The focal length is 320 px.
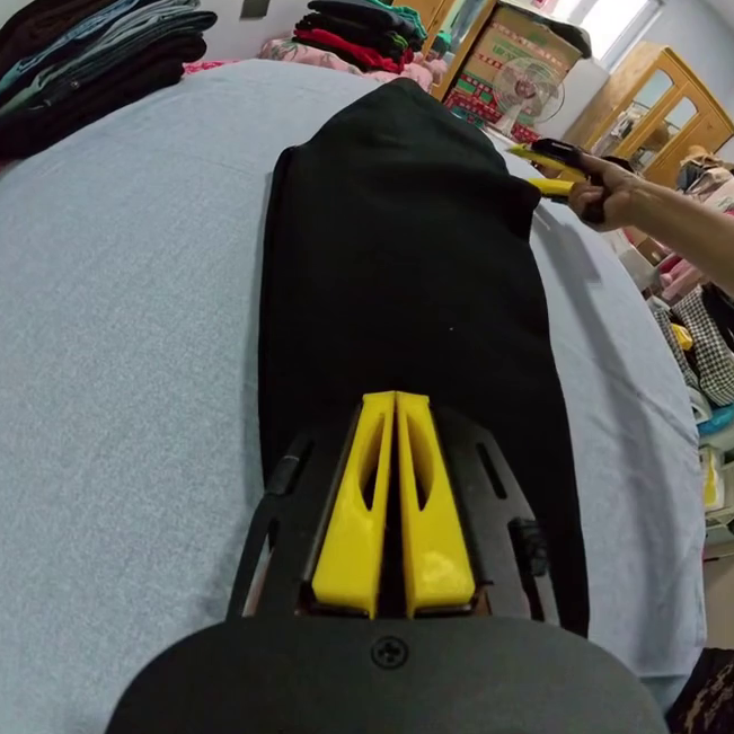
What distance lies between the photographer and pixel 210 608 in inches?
4.66

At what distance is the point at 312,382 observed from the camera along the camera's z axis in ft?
0.606

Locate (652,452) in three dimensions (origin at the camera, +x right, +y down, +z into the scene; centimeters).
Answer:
(35.4, 9.6, 28.6)

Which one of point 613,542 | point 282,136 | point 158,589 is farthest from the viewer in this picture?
point 282,136

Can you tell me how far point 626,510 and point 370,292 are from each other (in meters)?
0.322

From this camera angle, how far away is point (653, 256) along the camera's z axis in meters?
1.570

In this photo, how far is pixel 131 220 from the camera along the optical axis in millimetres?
228

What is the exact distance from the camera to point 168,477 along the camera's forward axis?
0.478 ft

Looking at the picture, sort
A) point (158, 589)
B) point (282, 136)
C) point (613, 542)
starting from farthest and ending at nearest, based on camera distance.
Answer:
1. point (282, 136)
2. point (613, 542)
3. point (158, 589)

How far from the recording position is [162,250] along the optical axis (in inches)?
8.70

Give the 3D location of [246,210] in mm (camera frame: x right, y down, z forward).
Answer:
(-112, -146, 268)

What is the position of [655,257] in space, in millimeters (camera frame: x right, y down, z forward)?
(1942, -825, 1567)

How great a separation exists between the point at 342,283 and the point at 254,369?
0.082 meters

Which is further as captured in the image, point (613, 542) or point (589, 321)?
point (589, 321)

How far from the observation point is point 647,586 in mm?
197

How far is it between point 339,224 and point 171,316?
0.466 feet

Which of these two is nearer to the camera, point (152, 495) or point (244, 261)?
point (152, 495)

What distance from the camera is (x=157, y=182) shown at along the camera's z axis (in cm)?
26.0

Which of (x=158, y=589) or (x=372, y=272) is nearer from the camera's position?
(x=158, y=589)

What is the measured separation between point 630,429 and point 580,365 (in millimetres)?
104

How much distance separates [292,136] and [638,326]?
0.618 meters

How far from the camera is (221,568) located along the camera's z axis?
0.131 metres

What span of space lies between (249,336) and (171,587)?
0.156 meters
